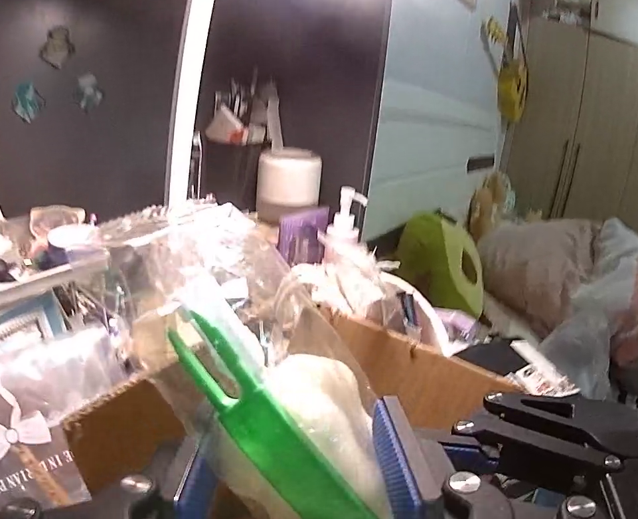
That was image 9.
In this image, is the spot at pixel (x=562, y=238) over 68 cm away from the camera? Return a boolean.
true
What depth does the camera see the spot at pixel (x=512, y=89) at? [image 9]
193.4 cm
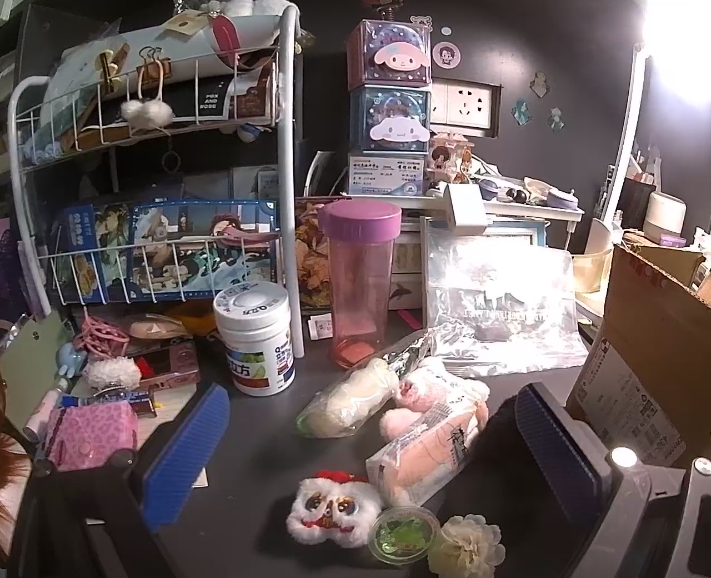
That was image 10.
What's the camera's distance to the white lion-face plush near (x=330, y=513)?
18.5 cm
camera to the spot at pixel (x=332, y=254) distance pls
30.6 cm
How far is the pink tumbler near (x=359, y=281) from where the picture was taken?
31.0 cm
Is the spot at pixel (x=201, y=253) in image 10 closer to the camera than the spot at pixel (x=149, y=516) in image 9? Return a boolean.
false
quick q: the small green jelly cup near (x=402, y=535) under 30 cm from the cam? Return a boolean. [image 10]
true
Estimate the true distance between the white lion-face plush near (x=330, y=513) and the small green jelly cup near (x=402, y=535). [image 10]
4.8 cm
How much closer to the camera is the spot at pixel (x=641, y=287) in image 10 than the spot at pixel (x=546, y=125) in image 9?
204.3 cm
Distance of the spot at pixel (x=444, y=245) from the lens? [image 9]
84.4 cm
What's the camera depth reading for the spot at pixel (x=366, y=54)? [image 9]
50.3 cm
